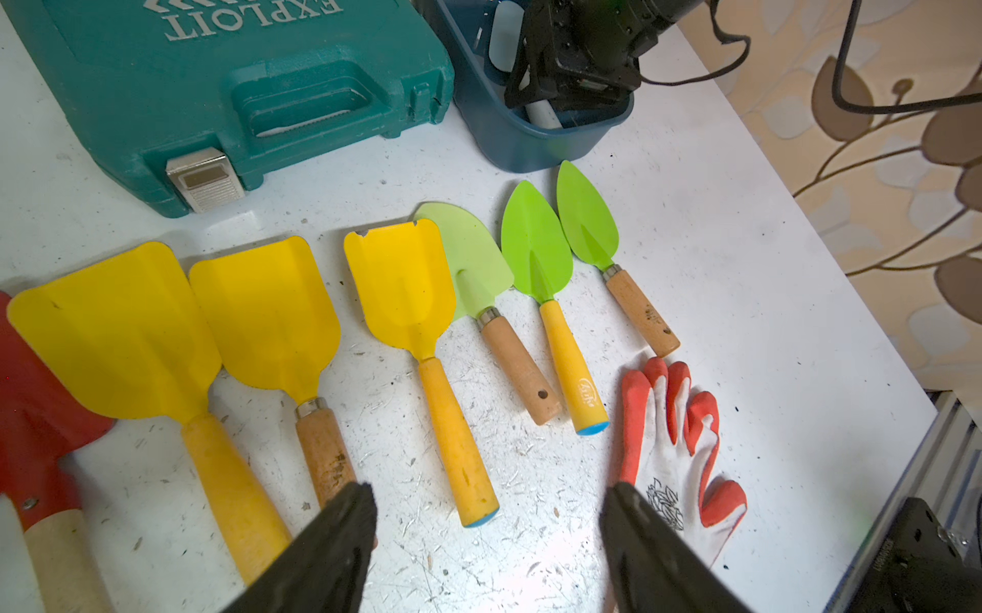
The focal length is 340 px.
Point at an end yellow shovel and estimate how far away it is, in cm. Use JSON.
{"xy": [397, 258], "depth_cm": 25.9}
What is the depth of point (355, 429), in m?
0.228
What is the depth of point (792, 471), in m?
0.334
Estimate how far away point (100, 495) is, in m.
0.180
